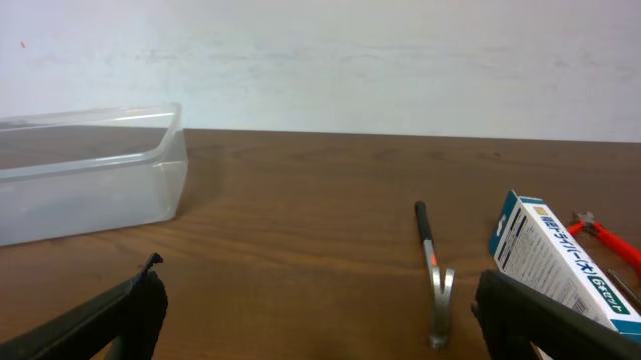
> The container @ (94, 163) is on the left or the right of the end effector?
left
> Which way should the end effector shift to line up with the box @ (539, 255), left or right?
right
> How much does the wrist need to advance for the fingertips to be even with the box @ (539, 255)? Use centimeters. Number only.
13.8
> Estimate the distance from the camera to the container. Use centimeters. Number only.
32.5
